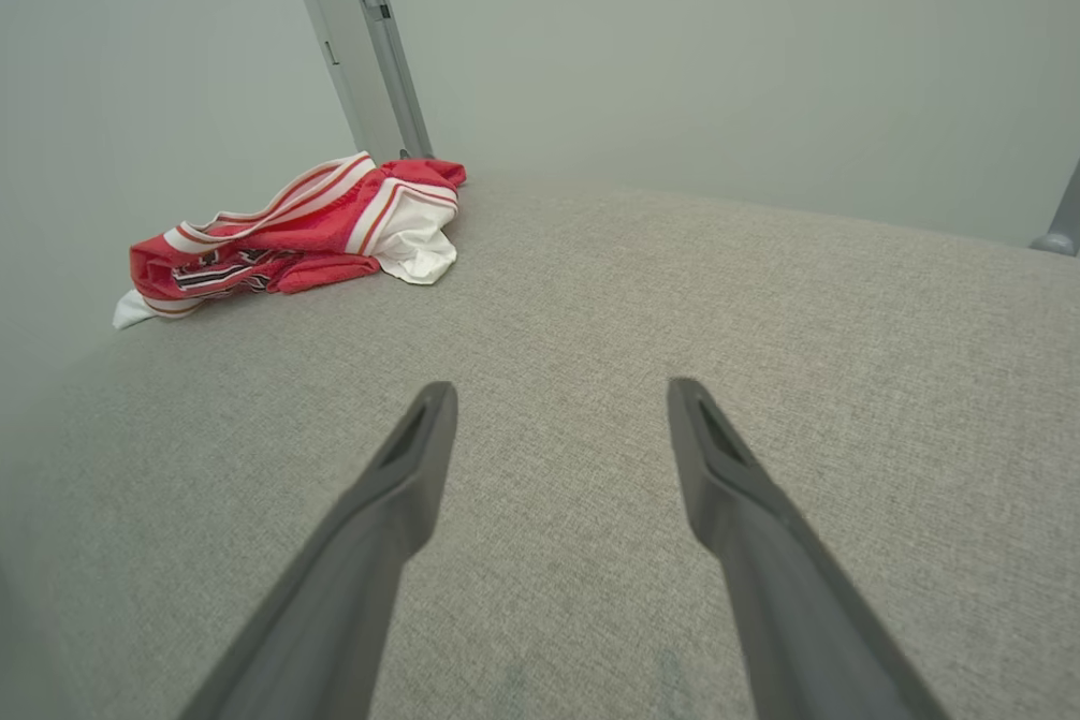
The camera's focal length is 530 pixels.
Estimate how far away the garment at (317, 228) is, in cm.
37.2
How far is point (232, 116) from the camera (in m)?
0.765
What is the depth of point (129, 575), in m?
0.244
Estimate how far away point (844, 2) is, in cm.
53.1
